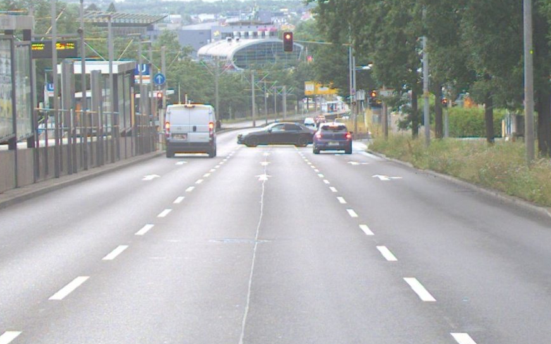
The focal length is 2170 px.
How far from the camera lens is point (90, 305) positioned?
18661mm

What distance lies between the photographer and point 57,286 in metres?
20.9

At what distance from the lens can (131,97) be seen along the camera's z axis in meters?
74.5

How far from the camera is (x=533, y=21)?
4937cm

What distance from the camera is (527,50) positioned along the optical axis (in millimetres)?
48721

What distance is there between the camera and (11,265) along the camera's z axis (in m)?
23.8

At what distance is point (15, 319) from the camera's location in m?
17.5
